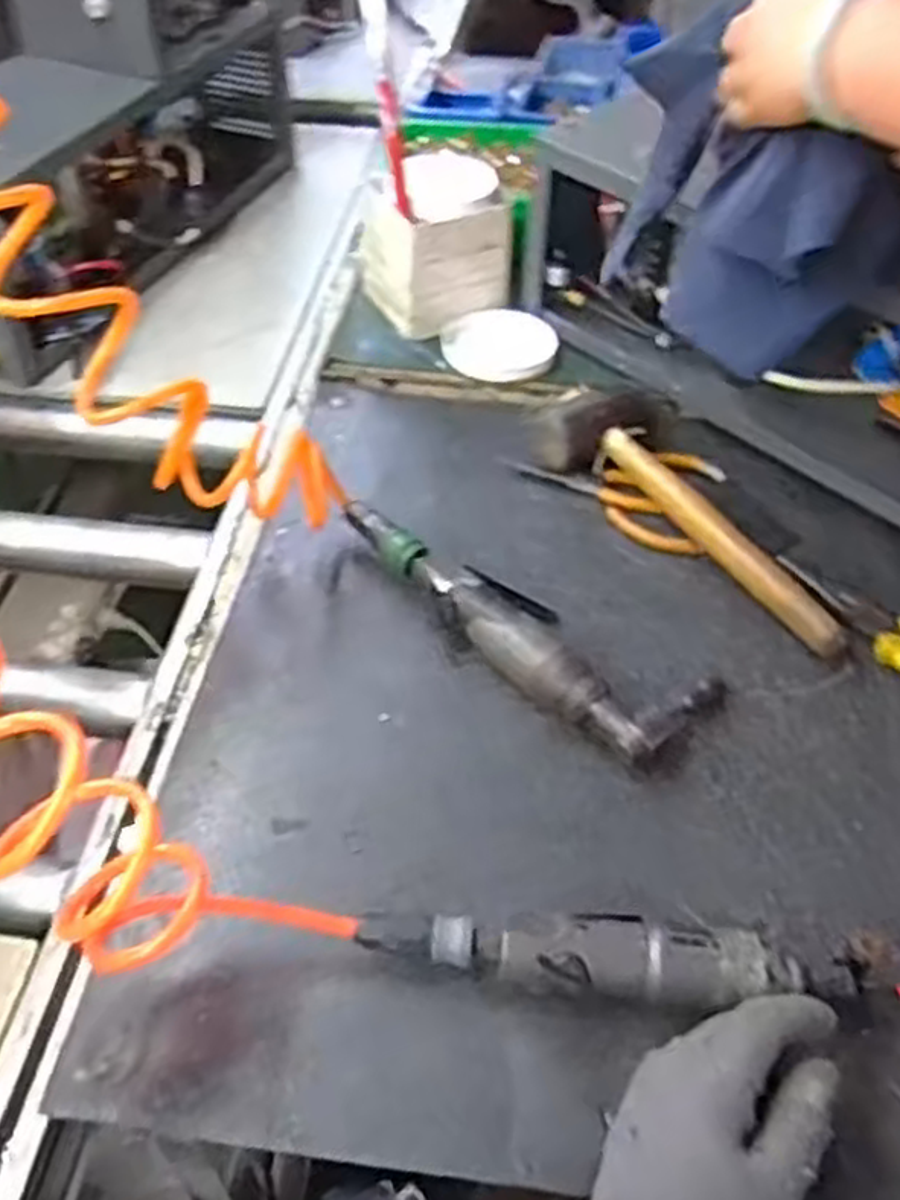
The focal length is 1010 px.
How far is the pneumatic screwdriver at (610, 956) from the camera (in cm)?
53.3
